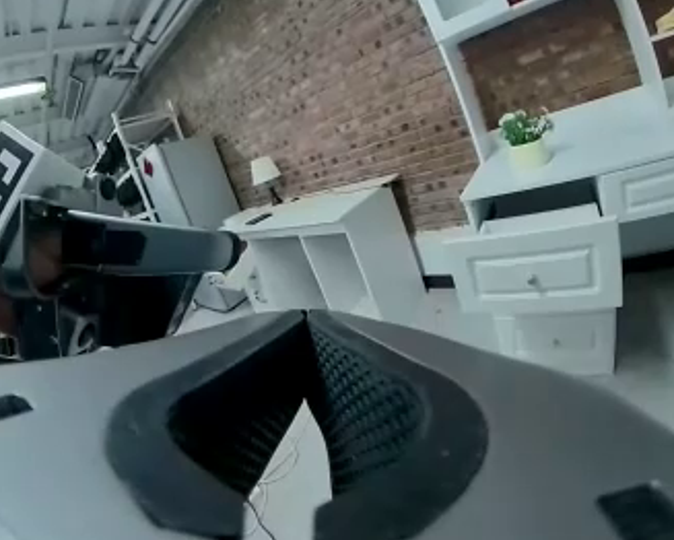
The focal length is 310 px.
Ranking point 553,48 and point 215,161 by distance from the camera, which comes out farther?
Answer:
point 215,161
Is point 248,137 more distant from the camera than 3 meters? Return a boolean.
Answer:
false
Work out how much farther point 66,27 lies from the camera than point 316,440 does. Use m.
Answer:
0.30
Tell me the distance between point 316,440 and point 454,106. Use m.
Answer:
1.61
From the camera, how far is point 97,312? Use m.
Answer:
0.19
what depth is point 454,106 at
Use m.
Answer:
1.32
